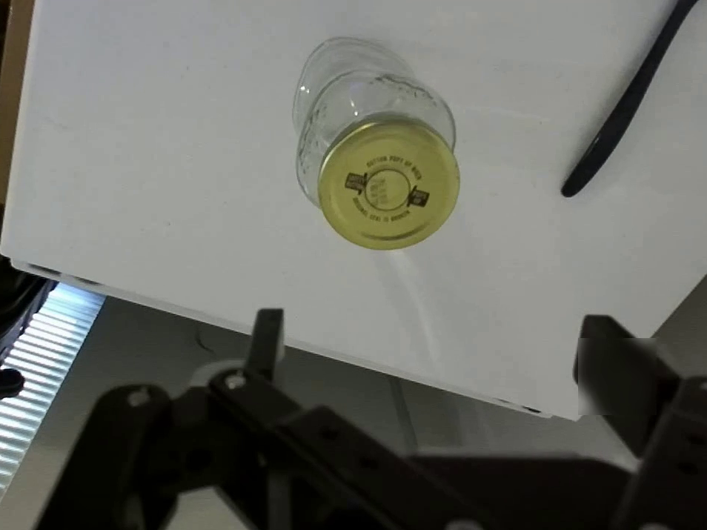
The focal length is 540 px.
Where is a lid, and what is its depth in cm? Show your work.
Position in the image: (389, 175)
Opposite edges: (319, 184), (459, 184)
Span in pixels = 459 − 319 = 140 px
Actual span ≈ 6.4 cm
Depth = focal length × actual span / span in pixels = 540 × 6.4 / 140 = 24.7 cm
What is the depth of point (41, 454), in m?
0.772
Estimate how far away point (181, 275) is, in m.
0.470
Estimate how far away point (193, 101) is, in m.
0.397
